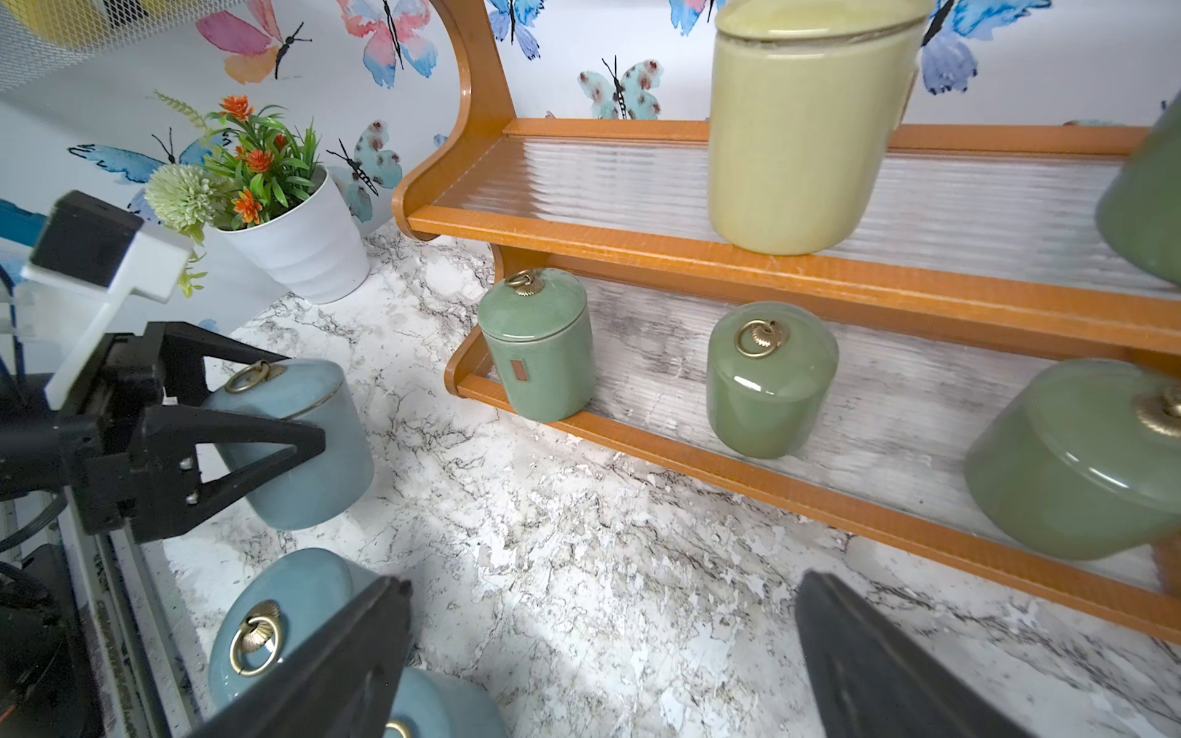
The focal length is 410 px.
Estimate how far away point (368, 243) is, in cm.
59.3
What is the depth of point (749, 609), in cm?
25.3
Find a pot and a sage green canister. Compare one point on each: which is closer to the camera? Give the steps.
Pot: pixel (305, 247), depth ~ 45.3 cm
Sage green canister: pixel (1072, 470), depth ~ 19.1 cm
Compare the depths: 19.1 < 45.3
Answer: sage green canister
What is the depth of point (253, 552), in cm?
33.2
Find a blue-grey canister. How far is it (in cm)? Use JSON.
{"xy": [293, 388], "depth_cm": 25.7}
